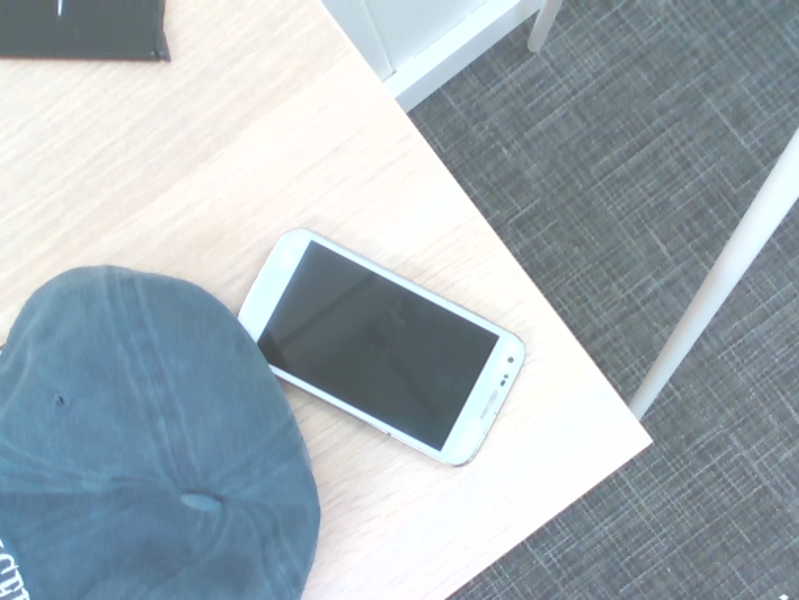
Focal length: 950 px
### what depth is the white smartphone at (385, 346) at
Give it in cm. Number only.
43.6

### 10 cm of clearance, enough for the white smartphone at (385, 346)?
Yes

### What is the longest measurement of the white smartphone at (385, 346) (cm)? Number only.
12.7

